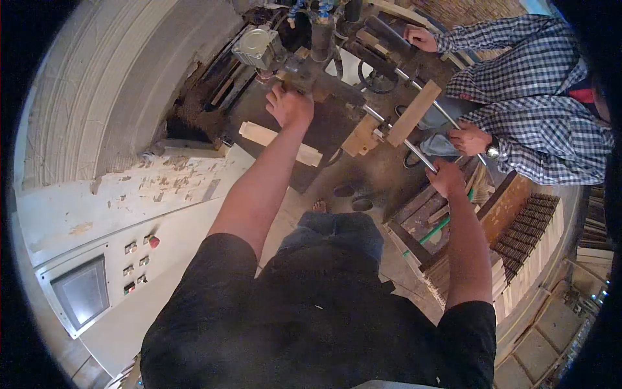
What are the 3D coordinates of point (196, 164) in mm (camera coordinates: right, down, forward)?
(-336, -91, 487)

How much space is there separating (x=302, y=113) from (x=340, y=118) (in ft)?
0.370

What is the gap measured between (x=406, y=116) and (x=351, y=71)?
2.847ft

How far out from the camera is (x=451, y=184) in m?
0.412

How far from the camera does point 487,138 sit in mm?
452

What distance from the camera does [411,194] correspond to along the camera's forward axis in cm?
124.8

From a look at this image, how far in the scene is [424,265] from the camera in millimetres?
666

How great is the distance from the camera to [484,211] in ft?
1.906

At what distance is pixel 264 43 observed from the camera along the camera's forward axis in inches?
12.14

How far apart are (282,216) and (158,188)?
999 mm

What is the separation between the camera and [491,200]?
580mm

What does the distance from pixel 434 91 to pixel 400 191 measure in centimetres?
90.1

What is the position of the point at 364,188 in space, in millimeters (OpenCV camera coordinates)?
(323, -58, 1296)

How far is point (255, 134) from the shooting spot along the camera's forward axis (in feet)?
1.664

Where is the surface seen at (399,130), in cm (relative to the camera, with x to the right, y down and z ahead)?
(21.4, -17.0, 45.7)

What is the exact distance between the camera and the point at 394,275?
146.3cm
